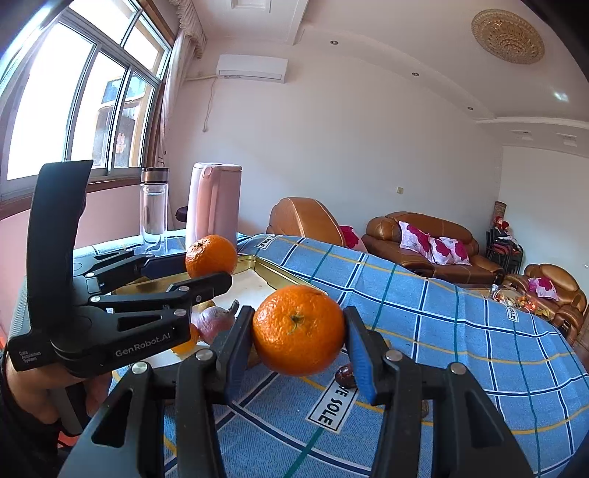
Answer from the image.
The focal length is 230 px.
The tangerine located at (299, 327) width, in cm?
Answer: Side to side, the width of the tangerine located at (299, 327) is about 4.2 cm.
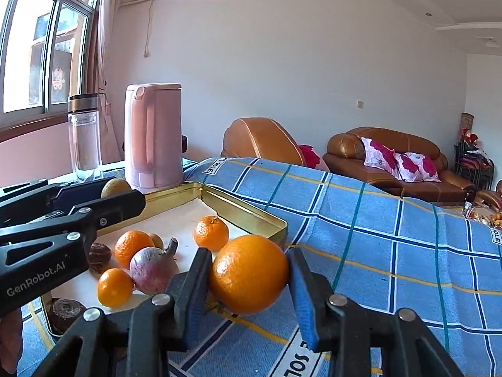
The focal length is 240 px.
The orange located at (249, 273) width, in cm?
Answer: Side to side, the width of the orange located at (249, 273) is about 3.4 cm.
